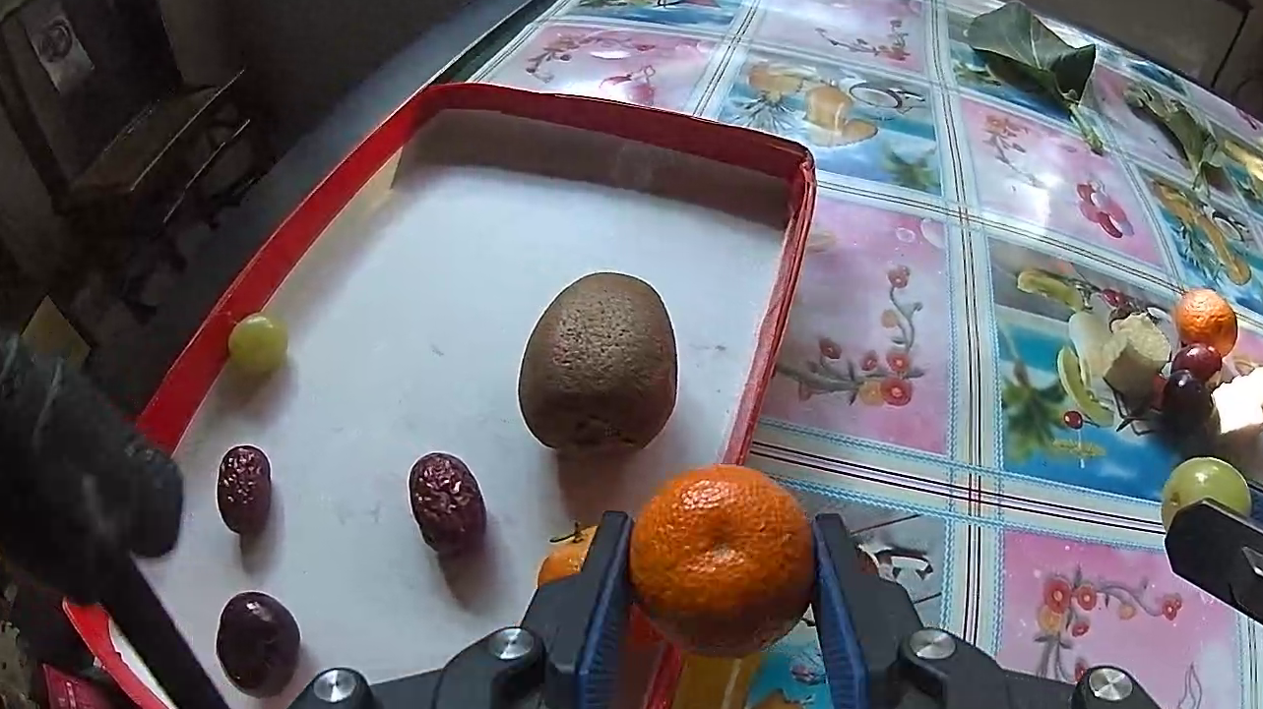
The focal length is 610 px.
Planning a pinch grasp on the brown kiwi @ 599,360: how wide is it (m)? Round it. Looks like 0.04 m.
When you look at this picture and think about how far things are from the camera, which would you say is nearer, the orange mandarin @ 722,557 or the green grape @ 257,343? Going with the orange mandarin.
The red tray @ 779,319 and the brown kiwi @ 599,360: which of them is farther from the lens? The red tray, by depth.
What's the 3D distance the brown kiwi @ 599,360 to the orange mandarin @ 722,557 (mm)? ~77 mm
